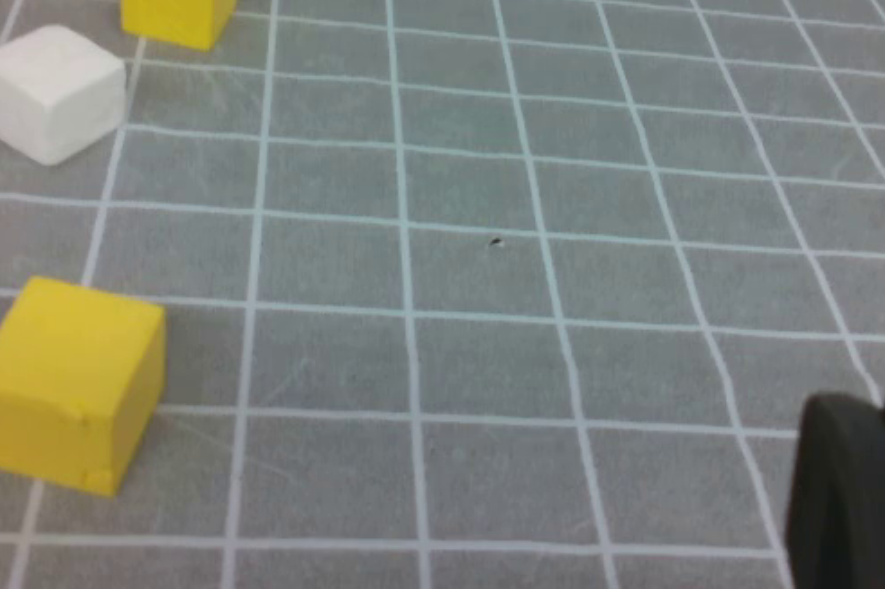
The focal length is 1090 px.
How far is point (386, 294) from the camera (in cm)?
34.7
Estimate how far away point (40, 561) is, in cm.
26.2
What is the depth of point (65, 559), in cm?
26.4
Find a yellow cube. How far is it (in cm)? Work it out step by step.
Pixel: (62, 389)
Edges: (41, 475), (88, 290)
Size in the image = sqrt((88 - 41)**2 + (475 - 290)**2) = 191 px
Actual size ~ 4.7 cm
Depth = focal length * actual size / size in the image = 1090 * 4.7 / 191 = 26.8 cm
